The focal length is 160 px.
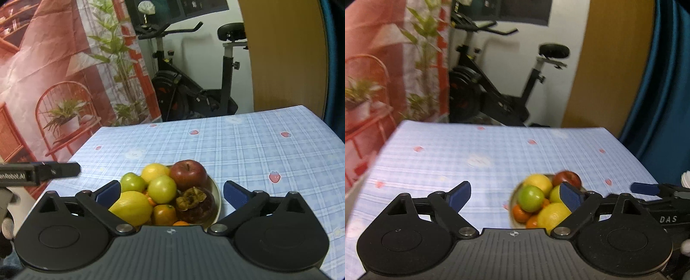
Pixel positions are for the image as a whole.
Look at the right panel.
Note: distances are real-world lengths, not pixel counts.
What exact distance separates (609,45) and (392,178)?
82.5cm

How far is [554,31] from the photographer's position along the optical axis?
94.4cm

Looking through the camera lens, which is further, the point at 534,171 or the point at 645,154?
the point at 645,154

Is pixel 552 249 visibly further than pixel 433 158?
No

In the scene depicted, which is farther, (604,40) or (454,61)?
(454,61)

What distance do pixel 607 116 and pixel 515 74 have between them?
783mm

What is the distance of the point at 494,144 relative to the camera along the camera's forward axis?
1.298ft

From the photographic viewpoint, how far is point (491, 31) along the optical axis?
967 mm

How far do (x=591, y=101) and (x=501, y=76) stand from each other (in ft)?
2.581

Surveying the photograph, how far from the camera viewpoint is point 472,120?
1189 mm

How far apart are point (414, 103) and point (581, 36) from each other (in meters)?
1.212

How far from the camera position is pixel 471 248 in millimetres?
49

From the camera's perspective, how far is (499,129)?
46.4 centimetres

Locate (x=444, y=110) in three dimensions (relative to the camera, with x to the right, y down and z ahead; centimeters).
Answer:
(-50.8, -25.0, 103.9)

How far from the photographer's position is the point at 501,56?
1.104m

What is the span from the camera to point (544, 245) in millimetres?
52

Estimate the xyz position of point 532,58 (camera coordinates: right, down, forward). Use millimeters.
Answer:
(115, -655, 1082)
